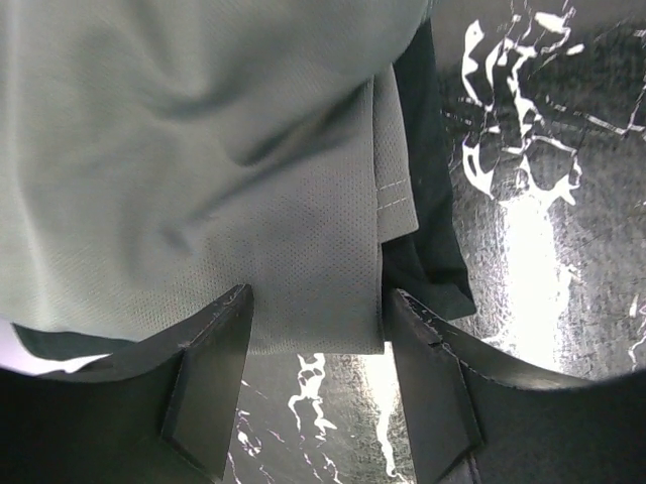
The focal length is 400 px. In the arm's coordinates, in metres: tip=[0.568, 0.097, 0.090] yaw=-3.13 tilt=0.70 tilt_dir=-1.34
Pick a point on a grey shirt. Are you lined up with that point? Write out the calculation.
Grey shirt: at (202, 151)
Going straight down, the gripper lands at: (319, 296)
Offset right in the image ≈ -0.047 m
Offset up in the image ≈ 0.054 m
Image right, in the arm's axes = (cos(yaw), sin(yaw)) = (cos(-3.13), sin(-3.13)) = (-1.000, -0.012)
Image up, in the arm's axes = (-sin(yaw), cos(yaw)) = (0.012, -1.000)
Move = offset right × image right + offset up × image up = -0.047 × (-1.000, -0.012) + 0.054 × (0.012, -1.000) = (0.048, -0.053) m
New position = tip + move = (0.568, 0.097) + (0.048, -0.053) = (0.616, 0.044) m
Length of the move = √(0.048² + (-0.053)²) = 0.072 m
Lined up (within 0.02 m)? 0.072 ≥ 0.02, so no
